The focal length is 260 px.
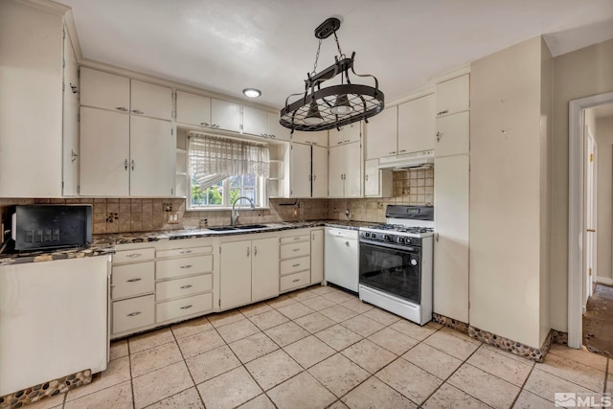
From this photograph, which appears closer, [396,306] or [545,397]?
[545,397]

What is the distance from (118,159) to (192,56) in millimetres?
1257

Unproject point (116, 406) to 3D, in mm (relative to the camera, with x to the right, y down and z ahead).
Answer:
(-1199, 1274, 1621)

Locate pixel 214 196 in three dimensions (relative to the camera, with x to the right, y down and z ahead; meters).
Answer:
(-1.28, -0.11, 3.57)

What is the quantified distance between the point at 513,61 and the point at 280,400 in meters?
3.19

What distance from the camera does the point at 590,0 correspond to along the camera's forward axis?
1.68m

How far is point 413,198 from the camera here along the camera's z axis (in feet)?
11.3

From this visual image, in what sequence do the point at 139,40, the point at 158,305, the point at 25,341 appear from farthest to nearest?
the point at 158,305 → the point at 139,40 → the point at 25,341

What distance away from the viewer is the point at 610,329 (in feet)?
8.32

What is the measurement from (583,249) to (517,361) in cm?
121

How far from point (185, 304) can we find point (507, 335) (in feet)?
9.99

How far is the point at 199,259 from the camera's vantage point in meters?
2.79

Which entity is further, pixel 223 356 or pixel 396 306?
pixel 396 306

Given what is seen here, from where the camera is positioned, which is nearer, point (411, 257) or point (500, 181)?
point (500, 181)

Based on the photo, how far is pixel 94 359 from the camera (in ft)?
6.11

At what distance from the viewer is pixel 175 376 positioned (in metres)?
1.90

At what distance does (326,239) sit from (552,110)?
9.24ft

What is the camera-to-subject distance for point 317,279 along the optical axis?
3.80m

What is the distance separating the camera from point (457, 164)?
8.39ft

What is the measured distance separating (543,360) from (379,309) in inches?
56.0

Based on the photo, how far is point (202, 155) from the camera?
332 centimetres

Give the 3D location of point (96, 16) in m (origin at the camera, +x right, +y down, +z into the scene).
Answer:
(-1.53, -1.37, 1.87)

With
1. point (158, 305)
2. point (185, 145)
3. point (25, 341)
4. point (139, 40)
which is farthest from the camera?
point (185, 145)
